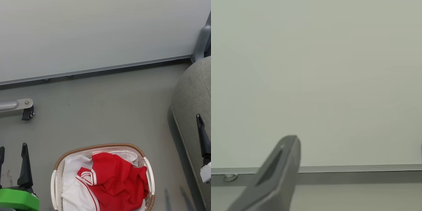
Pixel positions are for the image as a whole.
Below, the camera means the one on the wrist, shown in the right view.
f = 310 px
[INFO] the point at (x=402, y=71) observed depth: 60.7 centimetres
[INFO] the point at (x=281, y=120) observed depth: 70.0 centimetres
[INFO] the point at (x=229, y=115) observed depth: 70.8 centimetres
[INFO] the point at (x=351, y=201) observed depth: 73.4 centimetres
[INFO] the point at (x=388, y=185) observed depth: 75.9 centimetres
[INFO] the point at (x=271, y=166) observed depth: 9.5 centimetres
